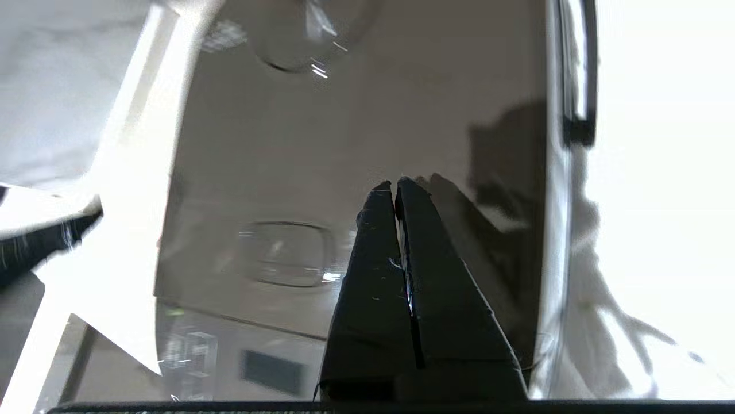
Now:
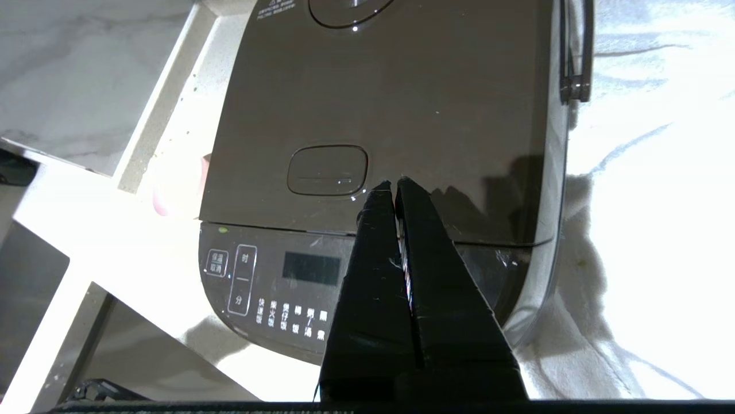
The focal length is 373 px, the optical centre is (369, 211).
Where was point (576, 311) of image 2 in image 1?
[582, 365]
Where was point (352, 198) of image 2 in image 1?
[315, 292]
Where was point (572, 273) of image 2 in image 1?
[575, 319]
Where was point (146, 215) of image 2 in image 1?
[122, 241]
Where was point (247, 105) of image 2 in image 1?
[196, 161]
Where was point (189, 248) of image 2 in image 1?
hidden
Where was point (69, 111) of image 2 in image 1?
[24, 137]
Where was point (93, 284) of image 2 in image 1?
[72, 315]
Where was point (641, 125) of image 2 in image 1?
[649, 149]
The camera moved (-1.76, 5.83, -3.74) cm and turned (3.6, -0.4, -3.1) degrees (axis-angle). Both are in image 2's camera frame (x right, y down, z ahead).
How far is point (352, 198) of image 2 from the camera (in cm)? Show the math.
Same point in image 1: (315, 292)
Lens distortion: small
Without the rotation = (315, 292) rotated by (-3.6, 0.4, 3.1) degrees = (312, 314)
Shift in y = 314 - 198 = 116 px
Pixels from centre = 314 - 211 = 103 px
Depth = (focal length * move down - pixels from centre * move ahead) / shift = (373 * 5.83 - 103 * (-3.74)) / 116 = (2174.59 - (-385.22)) / 116 = 2559.81 / 116 = 22.1 cm
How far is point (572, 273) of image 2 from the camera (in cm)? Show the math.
Same point in image 1: (575, 319)
Lens distortion: small
Without the rotation = (575, 319) rotated by (-3.6, 0.4, 3.1) degrees = (576, 357)
Shift in y = 357 - 273 = 84 px
Pixels from centre = 357 - 211 = 146 px
Depth = (focal length * move down - pixels from centre * move ahead) / shift = (373 * 5.83 - 146 * (-3.74)) / 84 = (2174.59 - (-546.04)) / 84 = 2720.63 / 84 = 32.4 cm
